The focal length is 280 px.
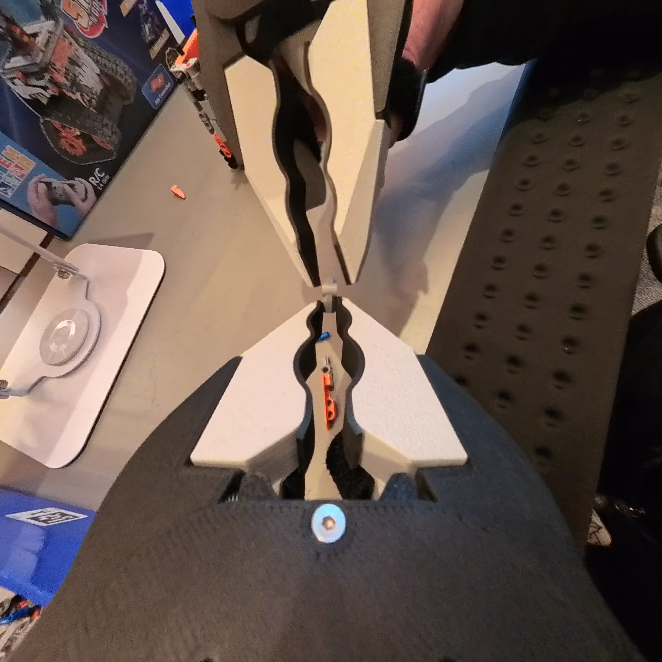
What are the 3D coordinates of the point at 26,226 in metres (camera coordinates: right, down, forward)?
(-0.440, -0.151, 0.401)

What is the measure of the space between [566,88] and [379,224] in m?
0.17

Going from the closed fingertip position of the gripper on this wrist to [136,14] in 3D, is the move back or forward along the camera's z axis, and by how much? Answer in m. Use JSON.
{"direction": "forward", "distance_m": 0.193}

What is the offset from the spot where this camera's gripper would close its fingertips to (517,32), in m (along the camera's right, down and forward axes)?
(0.117, -0.172, 0.023)

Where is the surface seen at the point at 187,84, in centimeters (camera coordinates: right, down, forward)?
(-12.3, -21.1, 23.8)

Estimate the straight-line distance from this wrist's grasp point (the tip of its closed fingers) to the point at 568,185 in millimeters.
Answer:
185

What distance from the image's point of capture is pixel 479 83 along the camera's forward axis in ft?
0.86

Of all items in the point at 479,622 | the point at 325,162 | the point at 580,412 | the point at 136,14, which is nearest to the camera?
the point at 479,622

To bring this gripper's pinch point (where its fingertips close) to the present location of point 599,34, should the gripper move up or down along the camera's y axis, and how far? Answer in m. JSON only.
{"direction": "up", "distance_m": 0.189}

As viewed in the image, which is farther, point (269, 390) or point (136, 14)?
point (136, 14)

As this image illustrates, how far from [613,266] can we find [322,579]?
22.4 cm

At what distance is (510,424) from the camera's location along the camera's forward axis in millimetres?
155

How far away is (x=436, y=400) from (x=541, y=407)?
0.12 metres

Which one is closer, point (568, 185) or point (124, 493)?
point (124, 493)

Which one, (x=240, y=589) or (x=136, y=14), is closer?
(x=240, y=589)

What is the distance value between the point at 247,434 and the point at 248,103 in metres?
0.14

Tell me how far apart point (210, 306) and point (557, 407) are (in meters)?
0.27

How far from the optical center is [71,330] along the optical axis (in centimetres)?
29.0

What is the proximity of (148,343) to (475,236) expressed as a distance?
0.30 m

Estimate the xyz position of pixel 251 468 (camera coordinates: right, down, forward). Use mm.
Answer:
(-18, 31, 62)

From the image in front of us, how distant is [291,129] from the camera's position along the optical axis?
0.430 feet

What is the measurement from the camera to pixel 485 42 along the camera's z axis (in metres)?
0.18

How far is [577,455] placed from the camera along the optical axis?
0.14m

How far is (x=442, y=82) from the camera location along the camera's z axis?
0.900 feet

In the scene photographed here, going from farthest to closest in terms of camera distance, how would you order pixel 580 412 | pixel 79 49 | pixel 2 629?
pixel 79 49 → pixel 2 629 → pixel 580 412

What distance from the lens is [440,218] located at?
22.9 centimetres

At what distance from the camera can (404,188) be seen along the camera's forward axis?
0.814 ft
